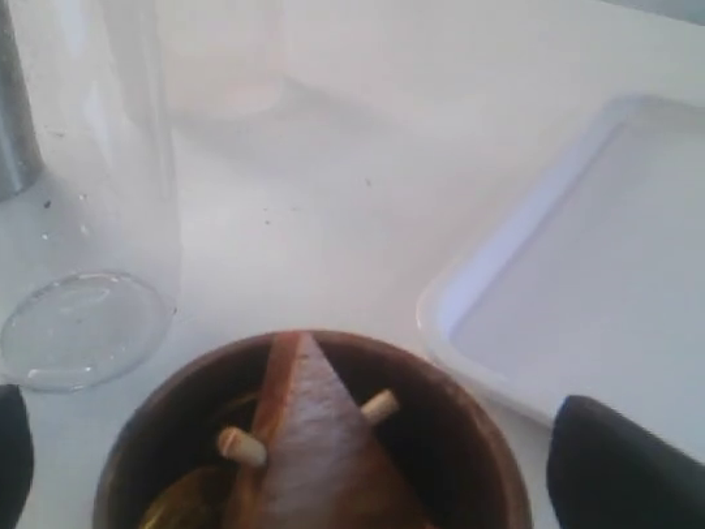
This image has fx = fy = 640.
Q: Looking at this frame, should the TCP go left to align with the white tray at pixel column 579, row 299?
A: no
Q: How far in the gripper's pointing direction does the white tray lie beyond the fingertips?
A: 103 millimeters
